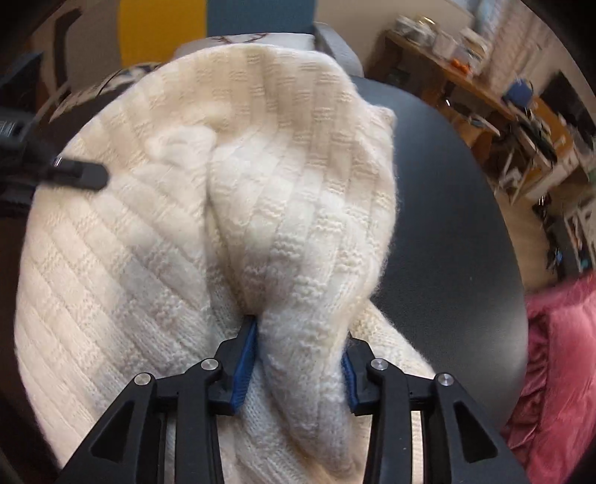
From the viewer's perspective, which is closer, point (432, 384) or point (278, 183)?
point (432, 384)

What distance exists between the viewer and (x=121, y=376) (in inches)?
2.90

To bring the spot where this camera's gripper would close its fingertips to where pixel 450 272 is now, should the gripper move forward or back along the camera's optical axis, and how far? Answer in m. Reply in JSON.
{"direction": "forward", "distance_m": 0.041}

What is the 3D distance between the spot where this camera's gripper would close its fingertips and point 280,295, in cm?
3.6

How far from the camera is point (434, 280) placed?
166 millimetres

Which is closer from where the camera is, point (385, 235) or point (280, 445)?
point (280, 445)

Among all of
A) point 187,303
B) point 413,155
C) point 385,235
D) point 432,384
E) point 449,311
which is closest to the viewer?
point 432,384

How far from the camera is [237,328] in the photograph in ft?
0.356

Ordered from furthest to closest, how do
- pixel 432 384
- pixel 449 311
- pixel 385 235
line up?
pixel 449 311
pixel 385 235
pixel 432 384

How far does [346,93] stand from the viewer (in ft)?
0.438

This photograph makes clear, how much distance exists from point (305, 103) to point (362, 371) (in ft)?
0.565

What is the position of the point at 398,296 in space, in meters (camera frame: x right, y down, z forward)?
(0.079, 0.029, 0.158)

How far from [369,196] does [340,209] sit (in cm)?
2.6

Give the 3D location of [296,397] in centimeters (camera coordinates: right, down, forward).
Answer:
(0.1, 5.5, 8.0)

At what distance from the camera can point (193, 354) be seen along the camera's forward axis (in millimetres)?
90

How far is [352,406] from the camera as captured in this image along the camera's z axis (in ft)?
0.218

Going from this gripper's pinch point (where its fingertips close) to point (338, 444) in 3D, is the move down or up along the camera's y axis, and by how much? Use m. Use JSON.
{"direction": "down", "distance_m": 0.039}

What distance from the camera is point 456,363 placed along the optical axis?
0.140 metres

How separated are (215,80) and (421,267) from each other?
0.236m

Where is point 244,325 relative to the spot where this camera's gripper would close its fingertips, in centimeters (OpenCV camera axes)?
(-2.4, -0.5, -2.7)

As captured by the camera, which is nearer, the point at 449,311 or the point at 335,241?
the point at 335,241

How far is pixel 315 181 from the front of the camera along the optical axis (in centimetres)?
13.1

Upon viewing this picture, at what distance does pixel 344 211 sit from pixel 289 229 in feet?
0.112

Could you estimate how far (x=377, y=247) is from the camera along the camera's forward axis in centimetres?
11.4

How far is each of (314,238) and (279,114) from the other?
0.117 meters

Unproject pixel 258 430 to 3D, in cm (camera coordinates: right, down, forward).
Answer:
(-1.5, 7.5, 7.9)

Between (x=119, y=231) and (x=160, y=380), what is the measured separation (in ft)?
0.267
